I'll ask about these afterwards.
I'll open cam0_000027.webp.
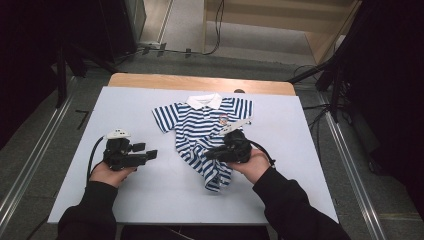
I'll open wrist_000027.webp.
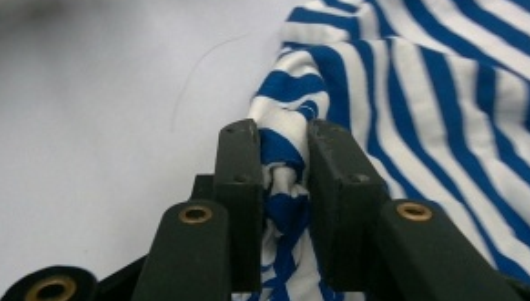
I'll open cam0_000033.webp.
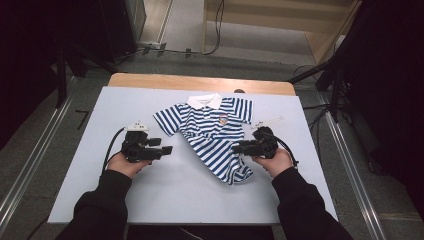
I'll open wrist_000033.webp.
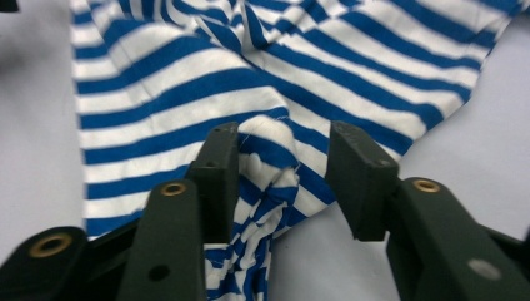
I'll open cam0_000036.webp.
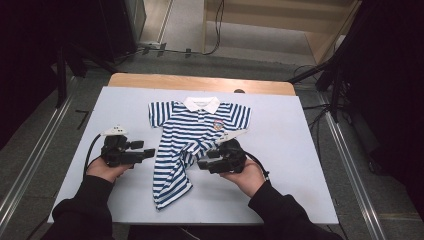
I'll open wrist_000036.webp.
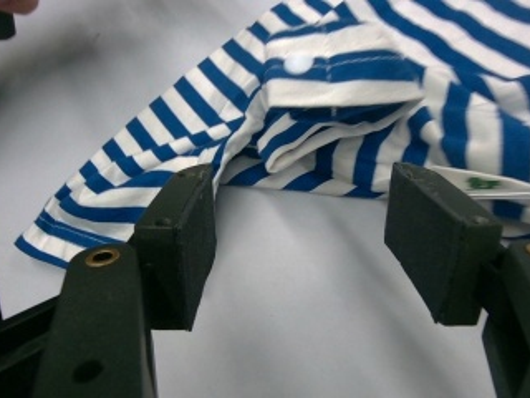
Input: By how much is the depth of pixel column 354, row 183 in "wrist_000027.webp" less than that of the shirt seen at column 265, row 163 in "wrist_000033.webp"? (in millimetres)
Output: 26 mm
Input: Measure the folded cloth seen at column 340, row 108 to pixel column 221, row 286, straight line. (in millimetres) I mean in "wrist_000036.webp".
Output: 95 mm
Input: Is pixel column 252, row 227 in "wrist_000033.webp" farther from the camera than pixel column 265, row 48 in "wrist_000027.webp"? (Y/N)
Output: N
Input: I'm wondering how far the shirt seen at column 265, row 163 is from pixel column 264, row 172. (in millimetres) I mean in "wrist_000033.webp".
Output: 3 mm
